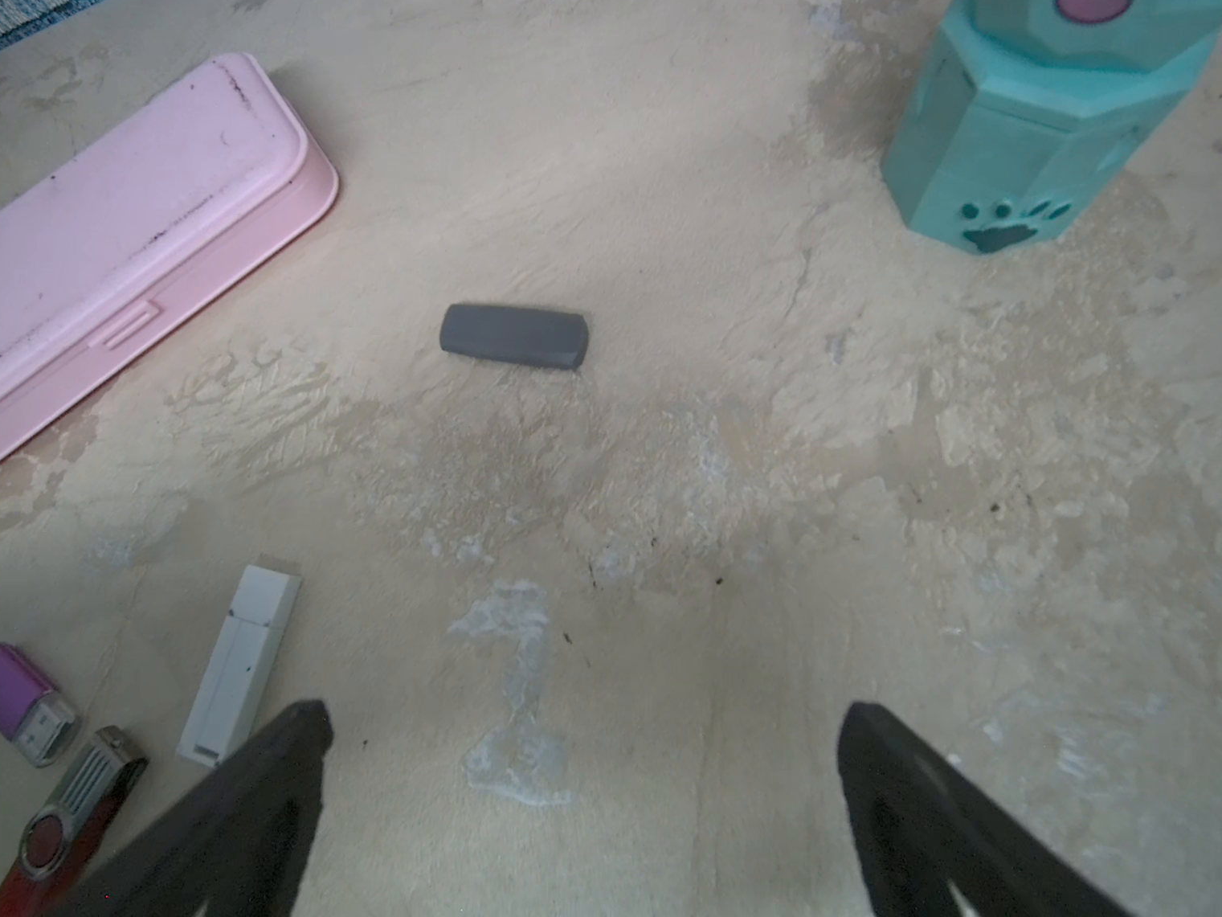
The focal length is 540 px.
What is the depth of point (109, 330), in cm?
21.7
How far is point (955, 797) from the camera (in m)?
0.071
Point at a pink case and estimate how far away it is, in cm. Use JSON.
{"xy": [183, 198], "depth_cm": 21.9}
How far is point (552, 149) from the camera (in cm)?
23.0
